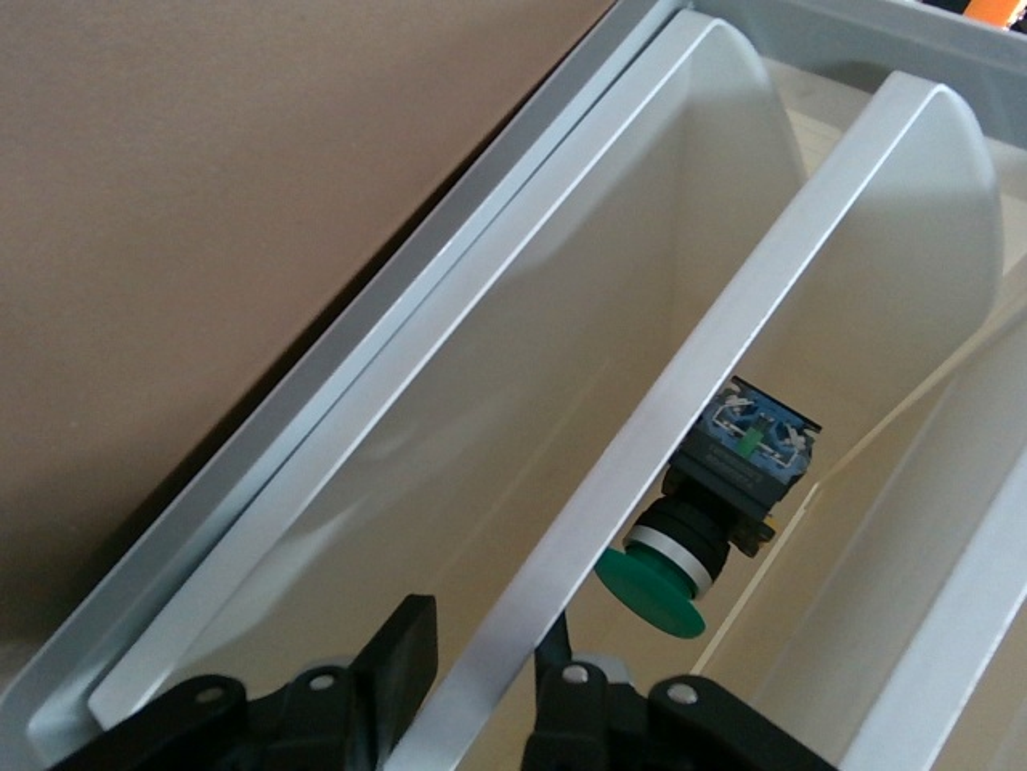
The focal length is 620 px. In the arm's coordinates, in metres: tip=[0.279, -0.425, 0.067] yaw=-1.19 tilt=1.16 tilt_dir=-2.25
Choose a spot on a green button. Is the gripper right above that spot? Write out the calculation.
Green button: pixel (706, 514)
Spot straight below the gripper: (343, 501)
Offset right in the image ~ 0.087 m
Offset up in the image ~ -0.042 m
Image right, in the arm's axes = (cos(yaw), sin(yaw)) = (cos(-1.19), sin(-1.19)) = (0.372, -0.928)
Image up, in the arm's axes = (-sin(yaw), cos(yaw)) = (0.928, 0.372)
Move = offset right * image right + offset up * image up = 0.087 * (0.372, -0.928) + (-0.042) * (0.928, 0.372) = (-0.007, -0.096) m
Goal = tip + move = (0.279, -0.425) + (-0.007, -0.096) = (0.272, -0.521) m
Distance to move = sqrt((-0.007)**2 + (-0.096)**2) = 0.096 m
Lined up (within 0.02 m)? 0.096 >= 0.02, so no
